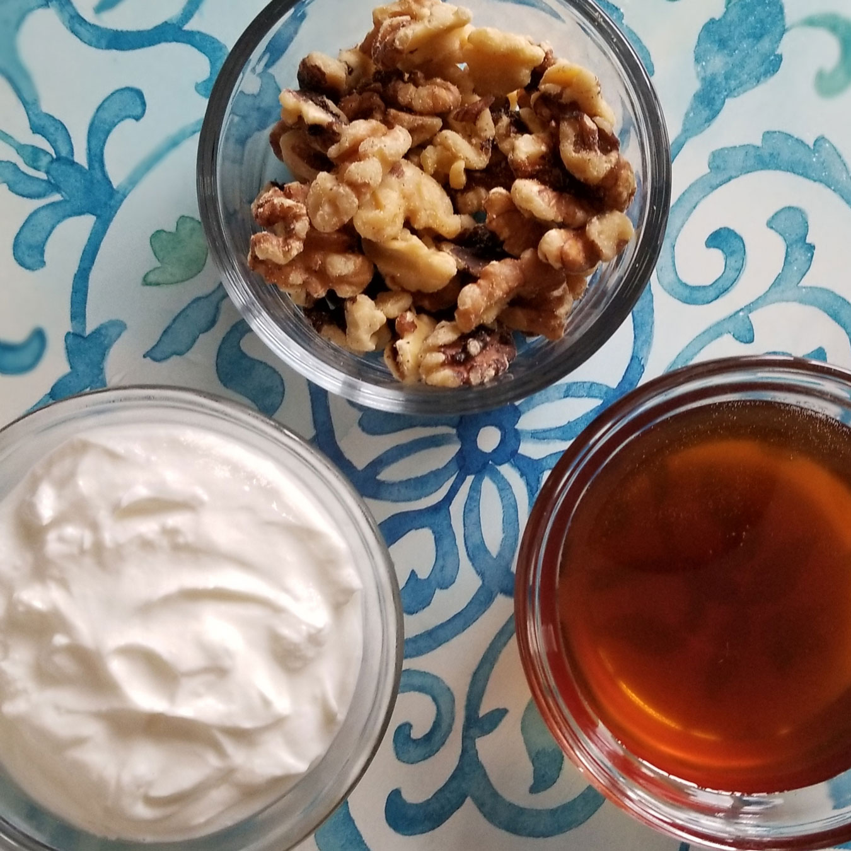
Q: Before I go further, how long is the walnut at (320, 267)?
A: 0.026m
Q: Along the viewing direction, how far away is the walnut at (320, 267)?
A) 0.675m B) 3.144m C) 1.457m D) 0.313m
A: D
